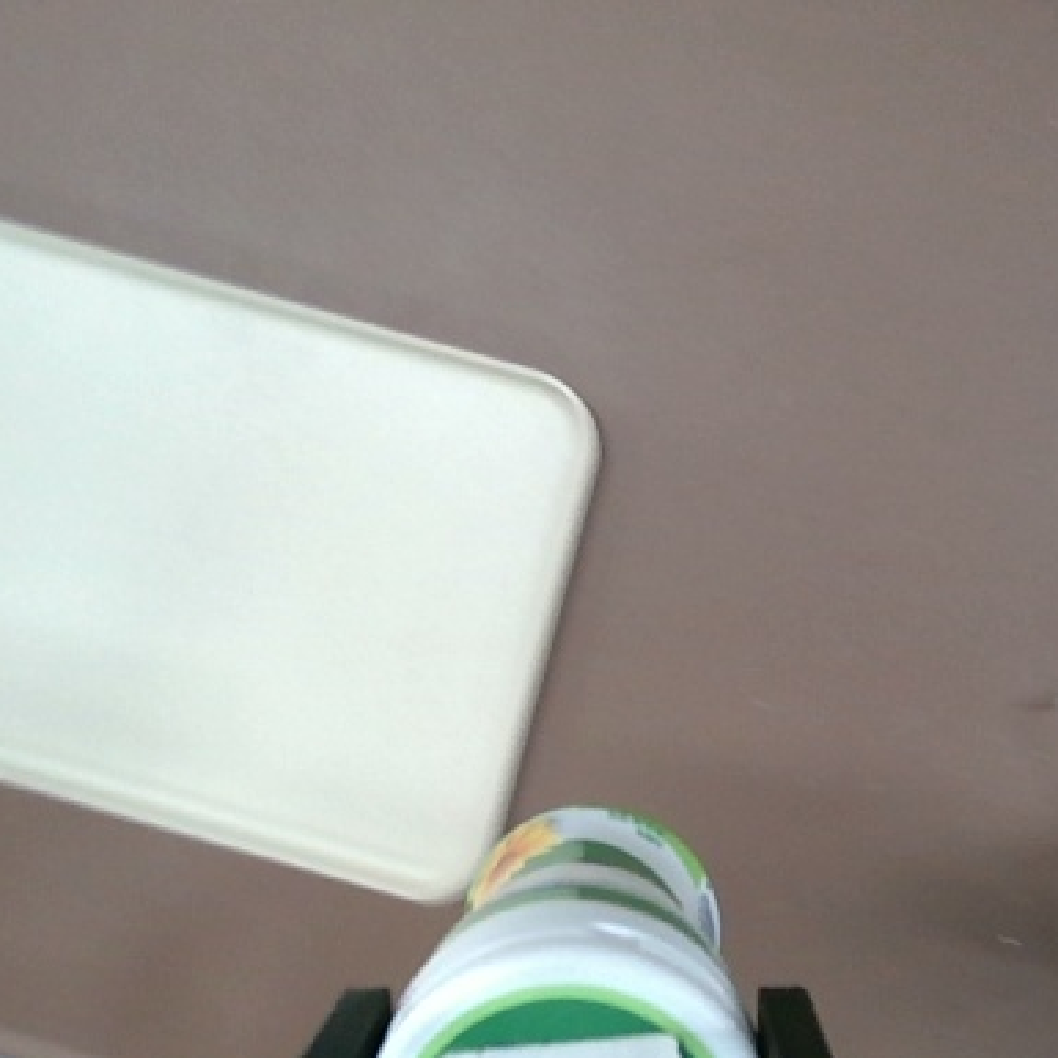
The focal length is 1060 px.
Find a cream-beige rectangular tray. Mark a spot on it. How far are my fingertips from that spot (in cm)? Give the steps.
Where the fingertips would meet: at (578, 1025), depth: about 15.5 cm
Cream-beige rectangular tray: at (196, 556), depth: about 52.3 cm
Ahead = object depth - fingertip depth = 52.3 - 15.5 = 36.8 cm
Right of the fingertips: about -21.3 cm
Down from the fingertips: about -10.5 cm
Total distance = sqrt(ahead^2 + right^2 + down^2) = sqrt(36.8^2 + (-21.3)^2 + (-10.5)^2) = 43.8 cm
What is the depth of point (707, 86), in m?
0.481
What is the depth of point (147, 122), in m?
0.494
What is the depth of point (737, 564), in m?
0.514
